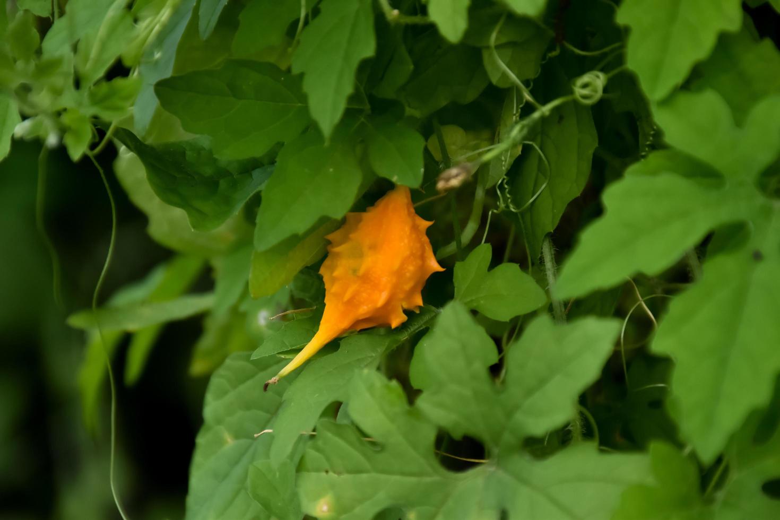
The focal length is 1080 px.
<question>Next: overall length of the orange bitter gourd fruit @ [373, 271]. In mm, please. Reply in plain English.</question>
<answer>The estimate for the length of the orange bitter gourd fruit @ [373, 271] is 62 mm.</answer>
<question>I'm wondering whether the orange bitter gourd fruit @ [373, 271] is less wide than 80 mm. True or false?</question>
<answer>true</answer>
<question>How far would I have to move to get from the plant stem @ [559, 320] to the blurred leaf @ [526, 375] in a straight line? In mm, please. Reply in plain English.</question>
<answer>As the crow flies, the plant stem @ [559, 320] to the blurred leaf @ [526, 375] is 51 mm.</answer>
